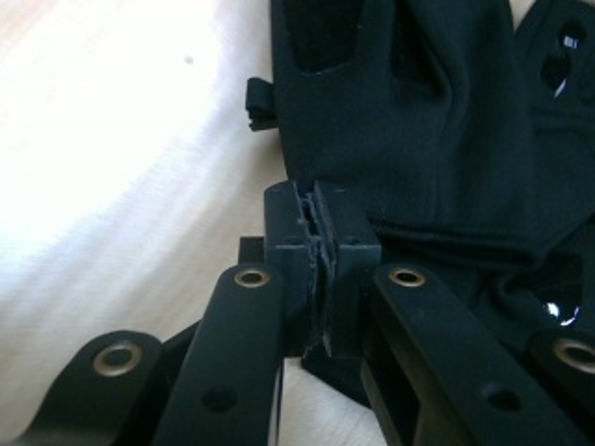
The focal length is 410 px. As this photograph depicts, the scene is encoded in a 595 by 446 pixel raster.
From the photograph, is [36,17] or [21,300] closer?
[21,300]

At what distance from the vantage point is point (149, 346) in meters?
0.062

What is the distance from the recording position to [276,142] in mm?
148

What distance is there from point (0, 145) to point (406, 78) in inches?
5.37

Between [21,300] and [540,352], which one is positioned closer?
[540,352]

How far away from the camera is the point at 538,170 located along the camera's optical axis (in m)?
0.146

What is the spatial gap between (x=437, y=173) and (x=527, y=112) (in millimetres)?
44

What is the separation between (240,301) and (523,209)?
0.320 feet

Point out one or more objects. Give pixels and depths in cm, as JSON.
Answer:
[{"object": "glove", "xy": [423, 119], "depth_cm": 12.7}]

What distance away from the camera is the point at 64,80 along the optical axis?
13.7 cm

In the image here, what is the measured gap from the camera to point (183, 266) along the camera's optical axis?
131 mm

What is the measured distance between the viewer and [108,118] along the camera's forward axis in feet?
0.450

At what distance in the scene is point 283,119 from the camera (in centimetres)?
11.2

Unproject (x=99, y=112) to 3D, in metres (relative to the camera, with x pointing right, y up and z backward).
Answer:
(-0.069, 0.039, -0.137)

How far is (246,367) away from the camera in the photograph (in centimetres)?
5.6

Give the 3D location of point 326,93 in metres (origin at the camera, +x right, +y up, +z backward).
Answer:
(0.008, 0.037, -0.115)

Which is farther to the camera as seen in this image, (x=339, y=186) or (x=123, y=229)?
(x=123, y=229)

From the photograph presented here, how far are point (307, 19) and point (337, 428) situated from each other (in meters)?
0.129
